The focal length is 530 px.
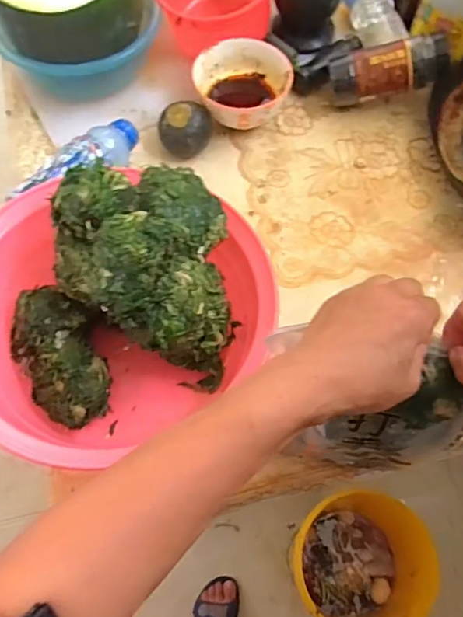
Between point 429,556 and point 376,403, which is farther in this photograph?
point 429,556

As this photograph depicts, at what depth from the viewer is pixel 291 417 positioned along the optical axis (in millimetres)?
289

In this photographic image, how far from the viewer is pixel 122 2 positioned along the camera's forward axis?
686 mm

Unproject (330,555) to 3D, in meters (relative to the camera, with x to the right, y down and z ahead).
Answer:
(0.224, 0.563, 1.178)

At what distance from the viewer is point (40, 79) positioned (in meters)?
0.755

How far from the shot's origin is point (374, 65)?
0.738m

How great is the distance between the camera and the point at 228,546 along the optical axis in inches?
48.85

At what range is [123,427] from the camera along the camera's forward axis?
57.9cm

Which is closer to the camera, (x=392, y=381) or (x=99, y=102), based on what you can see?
(x=392, y=381)

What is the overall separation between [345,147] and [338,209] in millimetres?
117

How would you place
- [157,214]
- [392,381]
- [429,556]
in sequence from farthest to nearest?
[429,556]
[157,214]
[392,381]

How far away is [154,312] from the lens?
49.8 centimetres

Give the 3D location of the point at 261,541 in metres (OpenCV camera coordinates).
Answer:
(0.073, 0.561, 1.256)

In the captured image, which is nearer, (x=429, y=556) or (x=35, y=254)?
(x=35, y=254)

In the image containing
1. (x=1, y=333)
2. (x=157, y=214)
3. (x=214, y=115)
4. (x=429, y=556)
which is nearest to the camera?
(x=157, y=214)

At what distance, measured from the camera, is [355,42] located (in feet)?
2.709

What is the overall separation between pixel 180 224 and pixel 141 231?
58 mm

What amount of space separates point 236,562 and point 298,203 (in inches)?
35.38

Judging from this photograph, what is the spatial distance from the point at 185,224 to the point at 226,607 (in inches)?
38.20

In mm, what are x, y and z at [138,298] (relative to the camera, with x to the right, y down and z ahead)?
(-83, -8, 477)

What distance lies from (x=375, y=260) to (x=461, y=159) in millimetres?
225

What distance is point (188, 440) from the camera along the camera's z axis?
279 mm

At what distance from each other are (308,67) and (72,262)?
1.606 feet
